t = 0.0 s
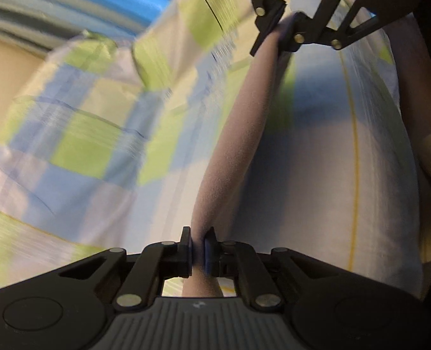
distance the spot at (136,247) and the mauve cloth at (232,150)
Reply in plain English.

Straight-line distance, the spot at (136,247) to the mauve cloth at (232,150): 15.0 inches.

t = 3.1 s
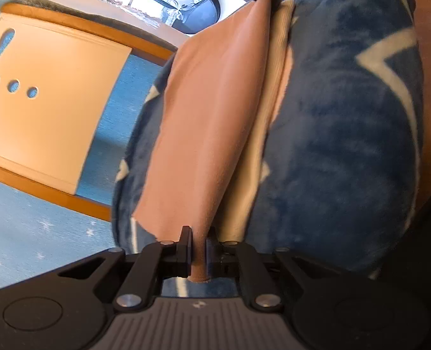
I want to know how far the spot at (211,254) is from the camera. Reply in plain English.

The spot at (211,254) appears at a camera distance of 4.2 inches.

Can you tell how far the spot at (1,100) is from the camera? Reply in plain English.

Seen from the camera, the spot at (1,100) lies at a depth of 12.3 inches.

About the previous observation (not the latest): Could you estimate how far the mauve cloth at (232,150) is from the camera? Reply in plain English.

The mauve cloth at (232,150) appears at a camera distance of 5.4 inches.

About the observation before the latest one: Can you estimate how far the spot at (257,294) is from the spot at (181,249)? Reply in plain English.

Measured in 3D, the distance from the spot at (181,249) to the spot at (257,294) is 2.1 inches.

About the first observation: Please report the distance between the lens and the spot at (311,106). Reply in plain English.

The spot at (311,106) sits 9.4 inches from the camera.

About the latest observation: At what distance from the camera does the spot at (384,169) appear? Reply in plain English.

Looking through the camera, the spot at (384,169) is about 3.8 inches away.

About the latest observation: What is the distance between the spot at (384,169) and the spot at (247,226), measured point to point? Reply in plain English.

Taking depth into account, the spot at (384,169) and the spot at (247,226) are 3.6 inches apart.

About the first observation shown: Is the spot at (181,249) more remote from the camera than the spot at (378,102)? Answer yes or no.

no

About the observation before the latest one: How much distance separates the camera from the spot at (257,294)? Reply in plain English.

From the lens, the spot at (257,294) is about 2.5 inches away.

